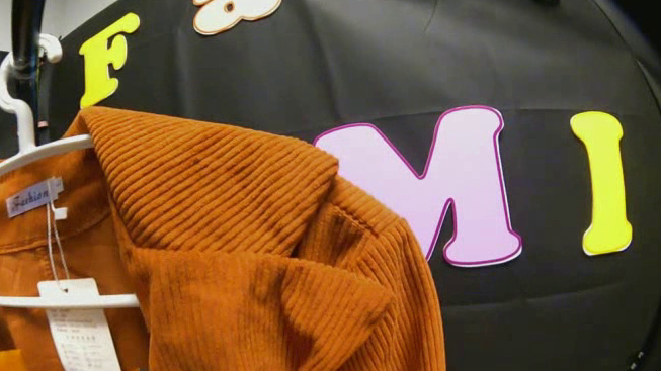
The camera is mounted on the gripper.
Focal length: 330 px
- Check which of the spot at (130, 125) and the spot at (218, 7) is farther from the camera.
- The spot at (218, 7)
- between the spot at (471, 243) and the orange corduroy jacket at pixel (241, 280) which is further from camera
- The spot at (471, 243)
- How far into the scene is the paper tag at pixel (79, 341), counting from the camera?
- Around 124 mm
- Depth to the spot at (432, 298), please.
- Around 122 mm
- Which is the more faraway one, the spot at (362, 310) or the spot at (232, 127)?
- The spot at (232, 127)
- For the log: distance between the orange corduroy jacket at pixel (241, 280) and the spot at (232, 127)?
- Around 72 mm
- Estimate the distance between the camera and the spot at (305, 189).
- Around 124 mm
